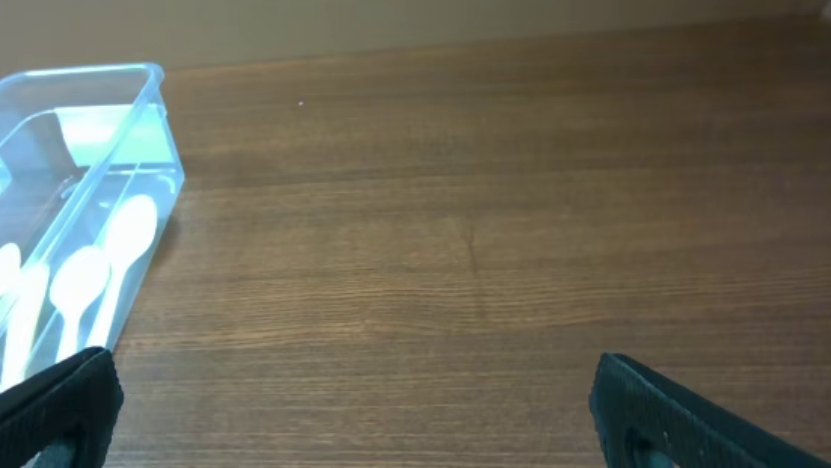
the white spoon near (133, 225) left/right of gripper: left
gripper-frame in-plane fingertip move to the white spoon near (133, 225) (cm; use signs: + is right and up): -16.4, -9.8
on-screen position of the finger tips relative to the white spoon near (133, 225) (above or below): below
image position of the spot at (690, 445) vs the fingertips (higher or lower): lower
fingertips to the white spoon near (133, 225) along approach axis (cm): 24.3
